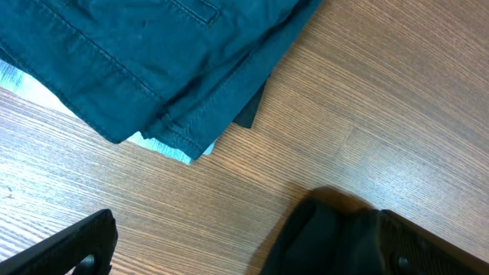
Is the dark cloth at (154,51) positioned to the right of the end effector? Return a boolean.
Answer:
False
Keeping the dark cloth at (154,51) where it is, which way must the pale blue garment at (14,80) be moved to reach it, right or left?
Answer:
Right.
